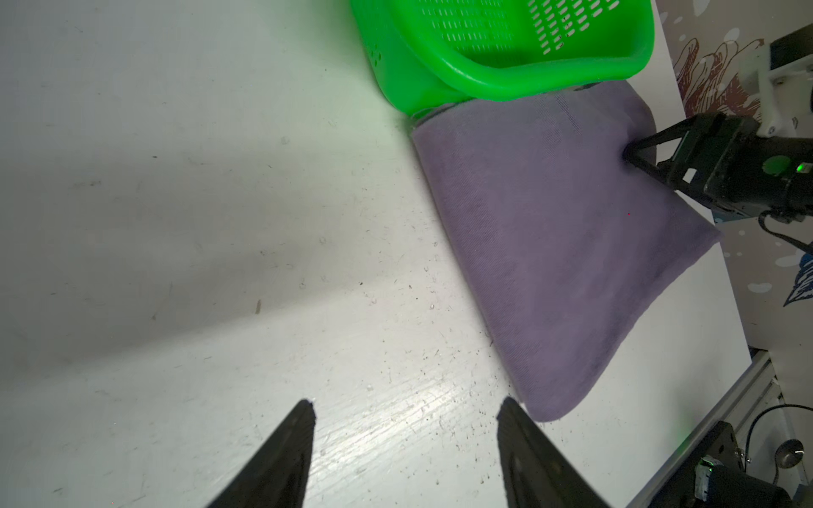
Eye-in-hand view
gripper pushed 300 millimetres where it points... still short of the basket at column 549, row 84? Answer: no
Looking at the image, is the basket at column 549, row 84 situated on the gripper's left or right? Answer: right
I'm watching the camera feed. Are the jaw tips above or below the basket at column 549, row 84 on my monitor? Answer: below
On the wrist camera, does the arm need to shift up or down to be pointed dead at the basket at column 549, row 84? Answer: up
